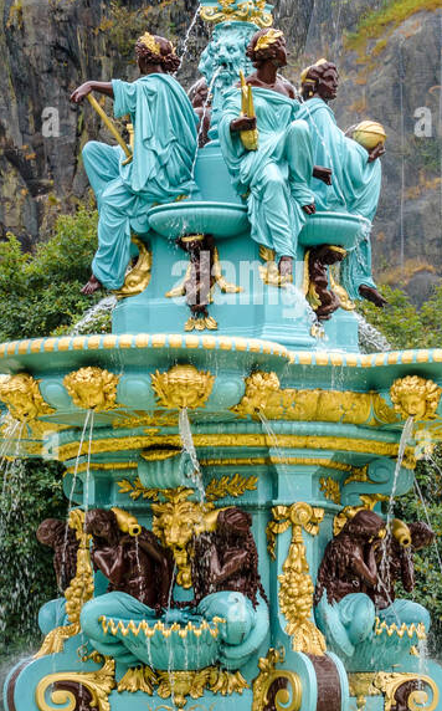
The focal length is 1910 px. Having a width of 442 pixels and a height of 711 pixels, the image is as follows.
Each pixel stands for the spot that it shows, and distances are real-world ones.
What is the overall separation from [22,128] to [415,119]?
13.8 metres

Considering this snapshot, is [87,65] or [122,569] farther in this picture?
[87,65]

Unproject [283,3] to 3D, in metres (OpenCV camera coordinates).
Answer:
(2.04, -11.47, 62.22)

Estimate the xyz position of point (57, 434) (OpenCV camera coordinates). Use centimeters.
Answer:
(-106, 51, 1238)

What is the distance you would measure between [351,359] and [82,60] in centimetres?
5233

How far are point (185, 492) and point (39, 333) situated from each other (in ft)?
59.2

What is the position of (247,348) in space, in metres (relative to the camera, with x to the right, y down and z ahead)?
(0.15, -0.04, 10.91)

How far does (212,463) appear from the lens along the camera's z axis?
1194 centimetres

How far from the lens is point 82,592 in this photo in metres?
12.3

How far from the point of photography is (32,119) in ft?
209

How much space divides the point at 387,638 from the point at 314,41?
51253 millimetres

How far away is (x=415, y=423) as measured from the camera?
39.3 ft

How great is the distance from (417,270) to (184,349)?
44402 millimetres

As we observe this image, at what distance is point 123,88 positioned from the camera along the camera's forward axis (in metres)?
12.9

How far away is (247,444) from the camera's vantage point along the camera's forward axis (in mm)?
11753

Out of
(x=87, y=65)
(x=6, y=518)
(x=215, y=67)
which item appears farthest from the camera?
(x=87, y=65)

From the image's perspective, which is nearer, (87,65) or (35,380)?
(35,380)

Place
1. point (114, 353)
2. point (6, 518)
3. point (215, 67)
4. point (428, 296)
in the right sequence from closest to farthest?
1. point (114, 353)
2. point (215, 67)
3. point (6, 518)
4. point (428, 296)

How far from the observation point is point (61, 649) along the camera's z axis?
39.8 ft

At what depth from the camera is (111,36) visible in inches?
2447

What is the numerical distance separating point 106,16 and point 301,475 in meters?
52.1

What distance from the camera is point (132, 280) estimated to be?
1285cm

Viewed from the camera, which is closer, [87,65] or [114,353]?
[114,353]
